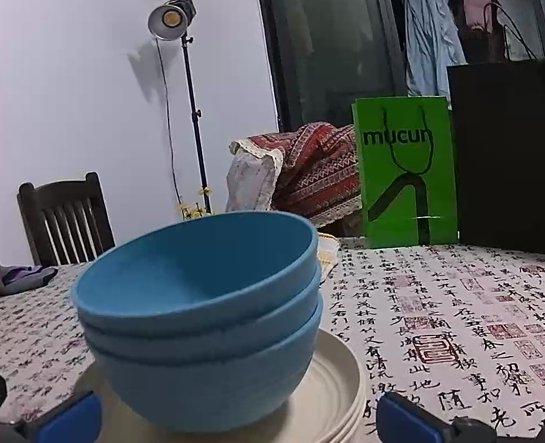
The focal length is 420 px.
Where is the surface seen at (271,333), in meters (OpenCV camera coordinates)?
(0.000, 0.054, 0.201)

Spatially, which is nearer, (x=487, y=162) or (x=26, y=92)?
(x=487, y=162)

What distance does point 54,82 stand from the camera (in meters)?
1.299

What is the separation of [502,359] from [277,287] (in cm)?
25.0

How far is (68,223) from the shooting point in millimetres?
1285

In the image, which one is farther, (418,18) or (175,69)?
(418,18)

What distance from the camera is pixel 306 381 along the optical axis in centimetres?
29.8

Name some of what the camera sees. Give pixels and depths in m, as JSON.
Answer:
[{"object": "dark wooden chair", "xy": [66, 221], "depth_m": 1.264}, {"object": "table", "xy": [466, 339], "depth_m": 0.368}, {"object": "stand", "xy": [196, 116], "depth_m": 2.011}, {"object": "black bag", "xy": [520, 155], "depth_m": 0.635}, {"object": "green bag", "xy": [406, 172], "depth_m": 0.745}]

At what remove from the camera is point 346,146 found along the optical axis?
1.357m

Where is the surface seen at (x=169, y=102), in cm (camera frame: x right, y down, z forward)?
(-50.1, -61.0, 202.5)

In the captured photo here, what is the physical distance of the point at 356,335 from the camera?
16.23 inches

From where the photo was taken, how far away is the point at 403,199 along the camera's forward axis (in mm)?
757

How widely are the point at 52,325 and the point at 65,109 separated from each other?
3.563 ft

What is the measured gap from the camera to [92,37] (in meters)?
1.572

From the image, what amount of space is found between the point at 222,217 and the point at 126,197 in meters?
1.583

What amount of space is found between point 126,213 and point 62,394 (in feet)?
4.926

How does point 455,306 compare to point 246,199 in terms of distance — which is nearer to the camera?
point 455,306

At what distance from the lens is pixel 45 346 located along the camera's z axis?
0.461 meters
